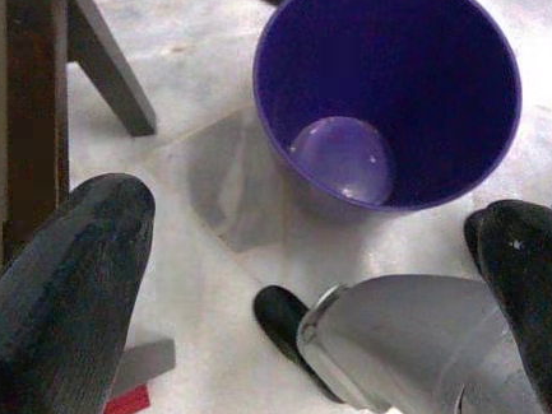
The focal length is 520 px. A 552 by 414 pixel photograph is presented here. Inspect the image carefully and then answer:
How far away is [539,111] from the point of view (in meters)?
0.807

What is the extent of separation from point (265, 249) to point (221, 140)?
0.576ft

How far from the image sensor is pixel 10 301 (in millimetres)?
63

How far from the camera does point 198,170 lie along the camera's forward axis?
763 mm

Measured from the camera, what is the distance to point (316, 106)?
74.2 cm

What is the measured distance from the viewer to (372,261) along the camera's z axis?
2.429ft

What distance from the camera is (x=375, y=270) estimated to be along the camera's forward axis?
29.00 inches

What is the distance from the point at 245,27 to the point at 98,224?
0.793 m

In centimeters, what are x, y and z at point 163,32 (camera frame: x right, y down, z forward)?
(-17.6, -27.5, 80.7)

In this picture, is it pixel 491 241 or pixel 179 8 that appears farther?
pixel 179 8

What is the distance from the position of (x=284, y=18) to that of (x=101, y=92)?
247 mm

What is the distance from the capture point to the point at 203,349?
70.6cm

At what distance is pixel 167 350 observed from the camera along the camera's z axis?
67.9 cm

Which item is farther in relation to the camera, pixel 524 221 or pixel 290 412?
pixel 290 412

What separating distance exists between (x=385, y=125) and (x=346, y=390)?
44.4cm

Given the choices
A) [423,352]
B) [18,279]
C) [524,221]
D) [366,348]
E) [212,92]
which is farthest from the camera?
[212,92]

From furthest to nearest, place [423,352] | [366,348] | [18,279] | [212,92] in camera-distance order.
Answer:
[212,92] > [366,348] > [423,352] > [18,279]

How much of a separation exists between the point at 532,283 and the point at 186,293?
667 millimetres

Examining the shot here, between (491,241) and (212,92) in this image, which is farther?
(212,92)

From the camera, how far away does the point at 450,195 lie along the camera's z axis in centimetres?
50.5

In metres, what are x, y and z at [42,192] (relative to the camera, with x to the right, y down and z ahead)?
(-0.152, -0.009, 0.340)

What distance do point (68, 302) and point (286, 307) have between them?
0.636 meters

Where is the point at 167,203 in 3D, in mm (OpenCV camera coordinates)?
(-155, -6, 750)
